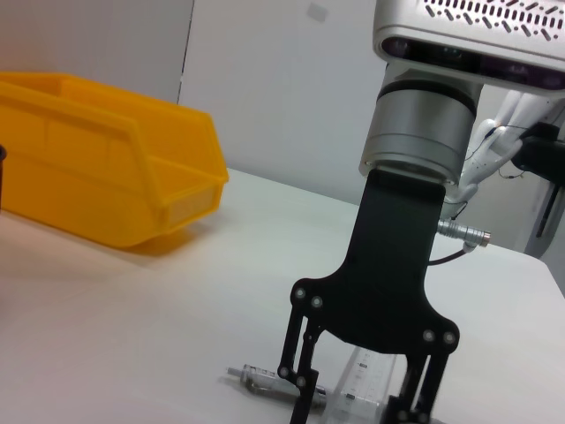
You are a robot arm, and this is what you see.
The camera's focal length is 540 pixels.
From the look of it, the point at [102, 120] is 0.437 metres from the camera.
From the lens, the point at [286, 288] is about 0.484 metres away.
The distance from the point at [450, 140] to the point at [273, 25] is 0.632 metres.
The point at [102, 120] and the point at [286, 288] sit about 0.212 metres from each other.
The distance separating the point at [555, 264] and the point at [319, 232] is roughly 1.691 metres.
The estimated depth of the point at [273, 25] from the camera is 0.824 metres.
The range from the camera to the point at [187, 319] is 0.394 metres.
Comparing the point at [555, 264] and the point at [450, 140], the smaller distance from the camera belongs to the point at [450, 140].
